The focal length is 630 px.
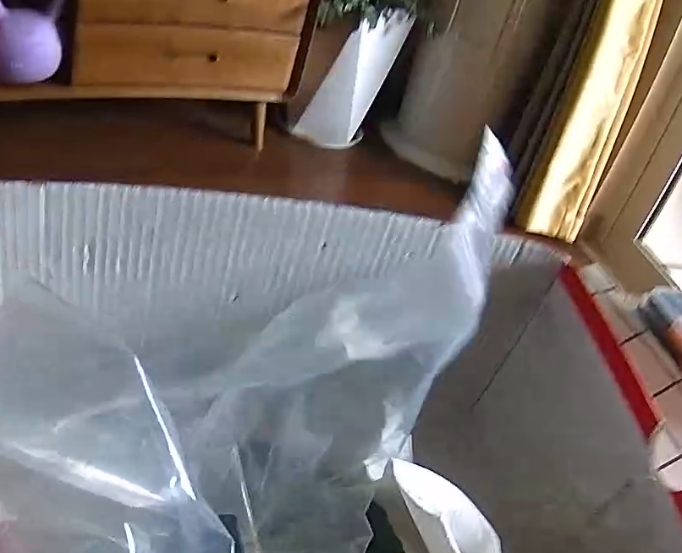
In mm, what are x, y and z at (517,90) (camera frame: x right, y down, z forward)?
(482, -500, 1596)

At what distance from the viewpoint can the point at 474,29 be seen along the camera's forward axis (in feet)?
4.996

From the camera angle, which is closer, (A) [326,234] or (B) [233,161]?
(A) [326,234]

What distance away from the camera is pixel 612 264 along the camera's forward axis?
170.7 cm

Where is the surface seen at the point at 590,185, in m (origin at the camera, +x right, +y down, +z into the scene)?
(0.671, -0.257, 1.593)

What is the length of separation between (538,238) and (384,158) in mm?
463

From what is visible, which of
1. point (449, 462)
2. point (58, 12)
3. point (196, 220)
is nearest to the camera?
point (196, 220)

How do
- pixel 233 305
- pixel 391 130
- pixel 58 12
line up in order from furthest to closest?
pixel 391 130, pixel 58 12, pixel 233 305

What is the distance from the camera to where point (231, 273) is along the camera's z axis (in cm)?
24.2

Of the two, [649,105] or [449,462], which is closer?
[449,462]

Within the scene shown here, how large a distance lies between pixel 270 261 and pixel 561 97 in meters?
1.433

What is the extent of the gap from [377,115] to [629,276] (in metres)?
0.847

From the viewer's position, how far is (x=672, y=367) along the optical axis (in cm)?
41.4

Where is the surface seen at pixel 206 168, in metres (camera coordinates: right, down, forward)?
(-0.298, -0.250, 1.410)

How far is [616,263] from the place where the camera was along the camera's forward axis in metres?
1.699

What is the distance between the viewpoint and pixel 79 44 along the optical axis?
45.75 inches

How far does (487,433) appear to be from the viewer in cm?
31.5

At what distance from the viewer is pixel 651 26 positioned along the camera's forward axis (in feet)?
4.428

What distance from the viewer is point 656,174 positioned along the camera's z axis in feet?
5.180

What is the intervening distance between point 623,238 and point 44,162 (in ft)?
4.941

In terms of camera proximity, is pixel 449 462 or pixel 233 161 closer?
pixel 449 462

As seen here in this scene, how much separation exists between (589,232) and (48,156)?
1.428 metres

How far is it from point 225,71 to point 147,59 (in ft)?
0.586
